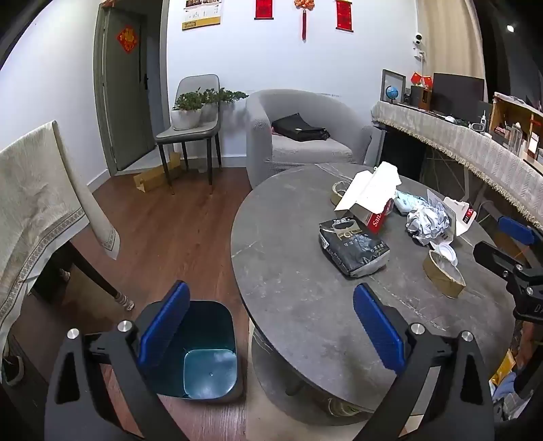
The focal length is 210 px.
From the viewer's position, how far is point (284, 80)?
1.316m

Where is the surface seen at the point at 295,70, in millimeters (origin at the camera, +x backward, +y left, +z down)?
(-1262, -196, -1173)

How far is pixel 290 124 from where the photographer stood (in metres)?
1.266

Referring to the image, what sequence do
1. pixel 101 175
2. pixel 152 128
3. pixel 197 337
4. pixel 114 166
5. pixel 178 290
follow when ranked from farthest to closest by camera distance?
pixel 152 128 > pixel 114 166 > pixel 101 175 > pixel 197 337 > pixel 178 290

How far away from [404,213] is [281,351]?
273 millimetres

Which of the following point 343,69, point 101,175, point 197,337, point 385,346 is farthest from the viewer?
point 101,175

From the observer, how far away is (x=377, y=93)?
4.331 feet

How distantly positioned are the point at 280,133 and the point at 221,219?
2.228 feet

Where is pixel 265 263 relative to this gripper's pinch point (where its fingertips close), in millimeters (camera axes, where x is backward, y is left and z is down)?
(-76, 4, 4)

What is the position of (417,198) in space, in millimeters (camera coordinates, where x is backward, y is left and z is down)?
(-296, -258, -46)

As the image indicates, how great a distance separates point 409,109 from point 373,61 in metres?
0.598

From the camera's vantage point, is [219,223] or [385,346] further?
[219,223]

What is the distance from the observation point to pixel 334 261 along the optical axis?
0.203 metres

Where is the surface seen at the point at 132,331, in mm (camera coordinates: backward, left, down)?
(-61, 54, 42)

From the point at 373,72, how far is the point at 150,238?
2005 millimetres

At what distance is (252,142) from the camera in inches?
39.10

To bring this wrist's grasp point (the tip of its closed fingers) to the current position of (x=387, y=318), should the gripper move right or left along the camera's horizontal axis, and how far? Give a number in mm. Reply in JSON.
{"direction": "right", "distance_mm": 54}

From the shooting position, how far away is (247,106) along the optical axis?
103.6 cm

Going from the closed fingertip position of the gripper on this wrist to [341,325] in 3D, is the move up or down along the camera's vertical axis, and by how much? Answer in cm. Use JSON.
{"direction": "down", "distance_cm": 4.9}

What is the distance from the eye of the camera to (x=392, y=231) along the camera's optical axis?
25.2 cm

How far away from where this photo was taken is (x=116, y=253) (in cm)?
48.7

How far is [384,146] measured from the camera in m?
1.344

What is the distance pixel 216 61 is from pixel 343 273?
171.7 centimetres

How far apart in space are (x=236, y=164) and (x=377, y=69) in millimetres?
1498

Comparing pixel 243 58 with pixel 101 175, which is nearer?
pixel 243 58

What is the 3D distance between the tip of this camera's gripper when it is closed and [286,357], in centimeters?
6.4

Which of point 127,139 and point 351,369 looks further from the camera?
point 127,139
